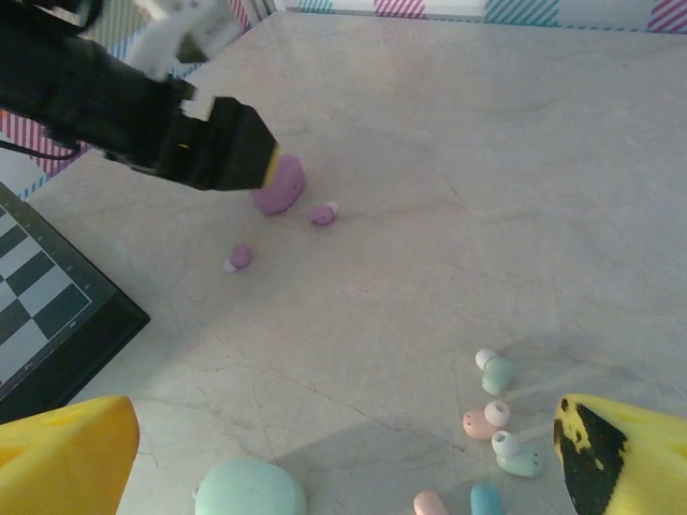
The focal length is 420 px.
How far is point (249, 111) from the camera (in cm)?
27.6
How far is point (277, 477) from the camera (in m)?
0.224
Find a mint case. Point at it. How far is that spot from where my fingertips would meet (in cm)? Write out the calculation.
Where the fingertips would meet: at (345, 418), depth ≈ 9.3 cm
Mint case: at (249, 488), depth ≈ 22.3 cm
Forward = object depth - fingertip depth = 22.3 - 9.3 = 13.0 cm
Right of the fingertips ≈ -4.9 cm
Down from the fingertips ≈ 8.7 cm
Distance = sqrt(forward^2 + right^2 + down^2) = sqrt(13.0^2 + (-4.9)^2 + 8.7^2) = 16.4 cm
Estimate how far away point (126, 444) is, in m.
0.090
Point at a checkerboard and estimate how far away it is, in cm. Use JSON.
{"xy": [43, 311], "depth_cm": 34.0}
